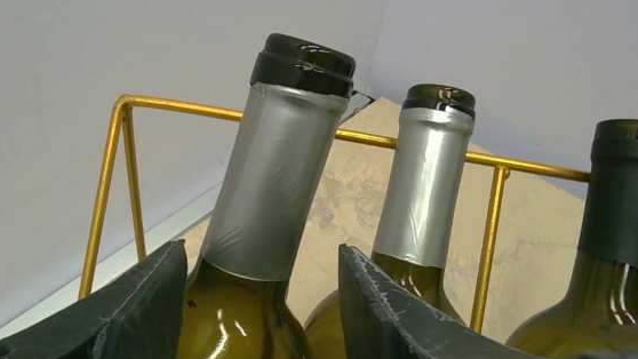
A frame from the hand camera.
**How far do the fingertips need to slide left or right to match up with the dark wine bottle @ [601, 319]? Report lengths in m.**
right 0.129 meters

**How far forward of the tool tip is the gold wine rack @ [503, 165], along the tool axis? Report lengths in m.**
approximately 0.064 meters

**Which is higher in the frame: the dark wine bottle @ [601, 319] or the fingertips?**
the fingertips

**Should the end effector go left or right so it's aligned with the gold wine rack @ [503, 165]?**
right

